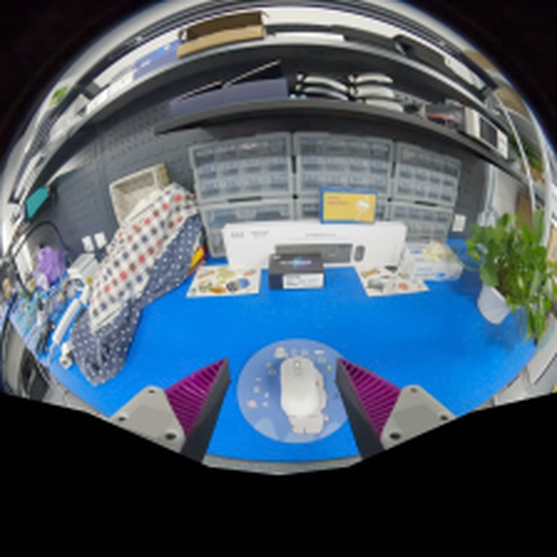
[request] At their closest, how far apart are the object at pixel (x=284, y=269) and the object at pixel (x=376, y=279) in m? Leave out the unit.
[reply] 0.112
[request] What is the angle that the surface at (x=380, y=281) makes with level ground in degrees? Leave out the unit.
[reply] 0
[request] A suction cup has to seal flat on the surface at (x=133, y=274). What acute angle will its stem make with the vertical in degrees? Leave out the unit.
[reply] 84
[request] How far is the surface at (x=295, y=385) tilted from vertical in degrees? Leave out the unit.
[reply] 79
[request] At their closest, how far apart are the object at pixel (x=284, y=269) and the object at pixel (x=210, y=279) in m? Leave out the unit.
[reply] 0.032
